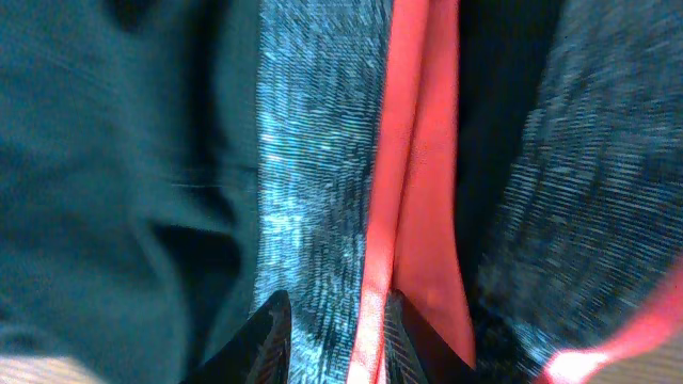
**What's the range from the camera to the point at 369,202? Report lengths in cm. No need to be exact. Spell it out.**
ten centimetres

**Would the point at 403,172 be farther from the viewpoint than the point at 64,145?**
no

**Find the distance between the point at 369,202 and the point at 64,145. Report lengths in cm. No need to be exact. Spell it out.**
eleven centimetres

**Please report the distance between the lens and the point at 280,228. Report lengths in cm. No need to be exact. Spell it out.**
eleven centimetres

